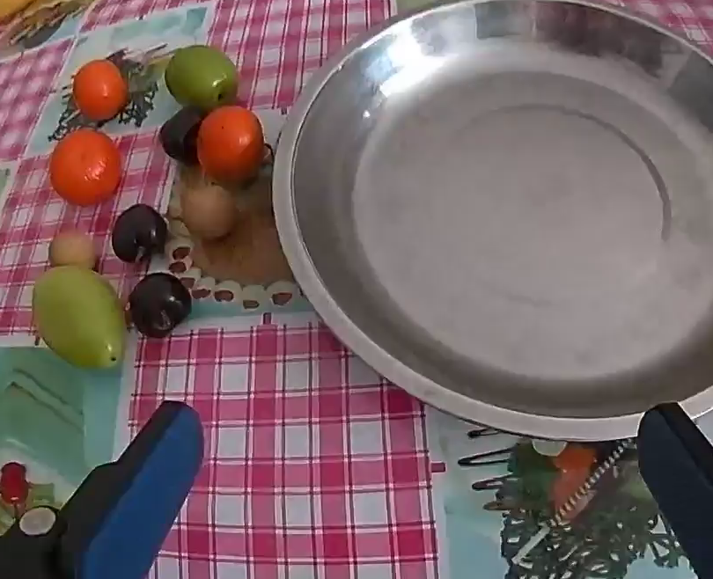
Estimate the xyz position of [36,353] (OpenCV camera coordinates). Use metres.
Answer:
(-0.159, 0.033, 0.234)

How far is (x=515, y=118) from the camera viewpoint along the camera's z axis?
255 millimetres

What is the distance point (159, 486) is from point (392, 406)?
12.1 cm

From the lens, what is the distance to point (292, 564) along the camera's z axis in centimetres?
17.7

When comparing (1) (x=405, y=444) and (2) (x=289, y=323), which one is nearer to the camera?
(1) (x=405, y=444)

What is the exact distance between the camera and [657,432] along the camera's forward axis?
0.090 metres

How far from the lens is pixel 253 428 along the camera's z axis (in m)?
0.204

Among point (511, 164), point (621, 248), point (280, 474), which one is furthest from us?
point (511, 164)

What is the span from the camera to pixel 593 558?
0.160 m

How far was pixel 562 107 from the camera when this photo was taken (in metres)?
0.255

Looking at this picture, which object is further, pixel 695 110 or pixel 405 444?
pixel 695 110

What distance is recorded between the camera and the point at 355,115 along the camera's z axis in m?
0.253

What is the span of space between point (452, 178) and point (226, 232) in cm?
10.6

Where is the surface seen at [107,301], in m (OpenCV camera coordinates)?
(-0.105, 0.006, 0.212)

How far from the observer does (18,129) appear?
0.319m

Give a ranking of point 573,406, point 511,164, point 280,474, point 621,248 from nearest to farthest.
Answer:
point 573,406, point 280,474, point 621,248, point 511,164

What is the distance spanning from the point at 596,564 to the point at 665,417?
0.105m

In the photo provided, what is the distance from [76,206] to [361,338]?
7.76 inches

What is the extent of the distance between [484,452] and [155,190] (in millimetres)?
206

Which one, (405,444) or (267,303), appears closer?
(405,444)

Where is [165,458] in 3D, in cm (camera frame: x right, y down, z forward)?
(-3.6, 3.1, 9.3)

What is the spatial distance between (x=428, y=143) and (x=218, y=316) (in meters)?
0.128

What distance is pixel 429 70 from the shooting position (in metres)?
0.267
